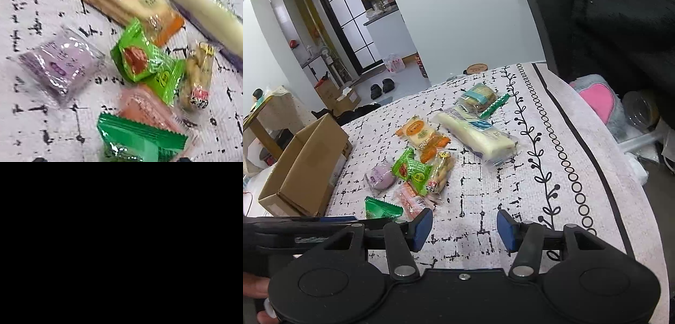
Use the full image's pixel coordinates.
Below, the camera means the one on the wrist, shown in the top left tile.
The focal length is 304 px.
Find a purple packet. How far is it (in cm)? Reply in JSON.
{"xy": [59, 64], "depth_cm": 19.1}
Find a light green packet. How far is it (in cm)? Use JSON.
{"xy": [145, 60], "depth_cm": 20.3}
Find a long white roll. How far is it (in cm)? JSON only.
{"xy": [214, 19], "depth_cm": 23.9}
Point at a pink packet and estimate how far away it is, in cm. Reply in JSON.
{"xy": [145, 107], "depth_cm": 19.1}
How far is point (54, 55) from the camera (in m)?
0.192
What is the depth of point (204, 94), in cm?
20.6
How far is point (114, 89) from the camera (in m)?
0.218
